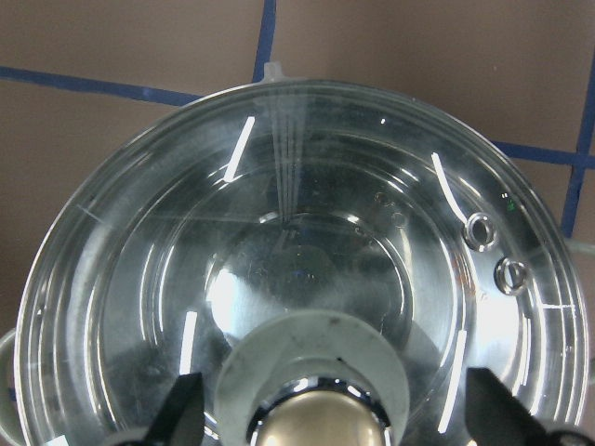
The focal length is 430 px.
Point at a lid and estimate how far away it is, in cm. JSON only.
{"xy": [277, 199], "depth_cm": 25.3}
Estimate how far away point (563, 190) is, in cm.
31.6
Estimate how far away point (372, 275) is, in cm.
28.0
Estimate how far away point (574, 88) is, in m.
0.310
